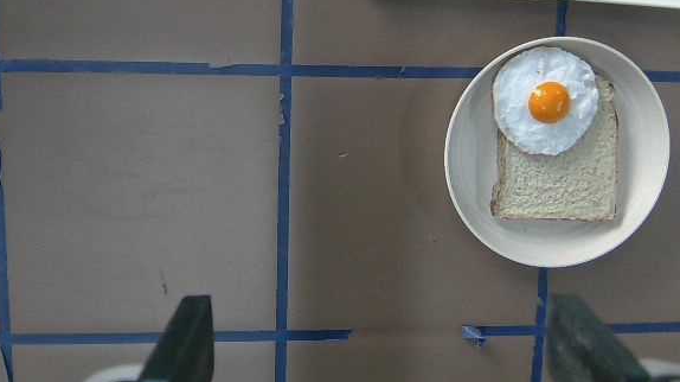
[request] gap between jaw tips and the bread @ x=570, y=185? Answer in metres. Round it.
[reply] 0.37
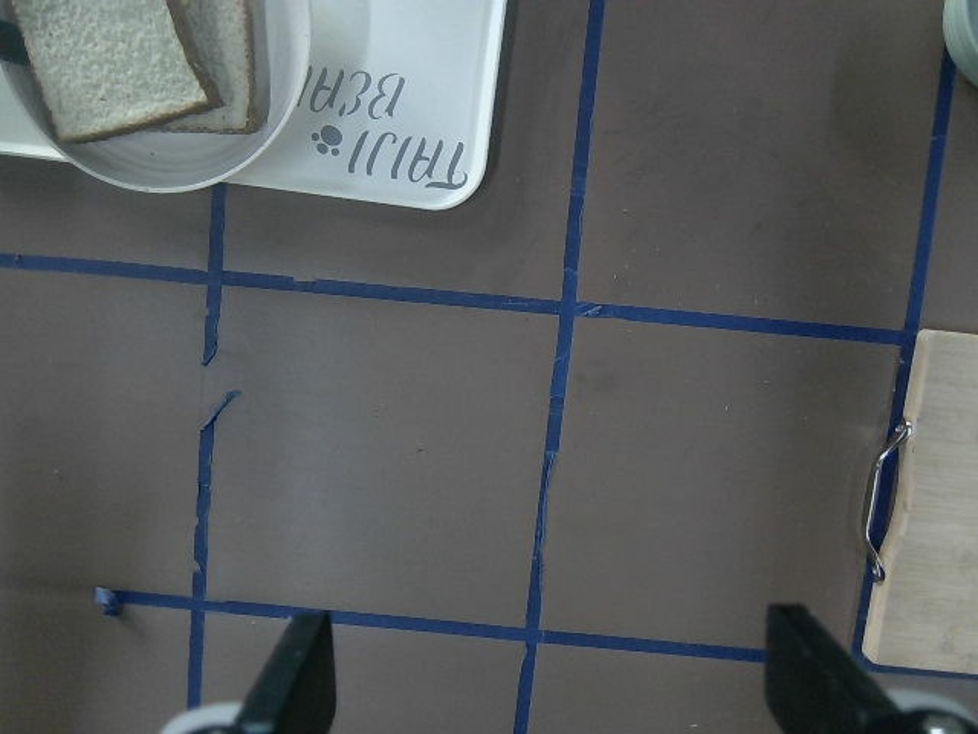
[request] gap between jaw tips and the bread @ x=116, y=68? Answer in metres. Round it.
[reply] 0.44
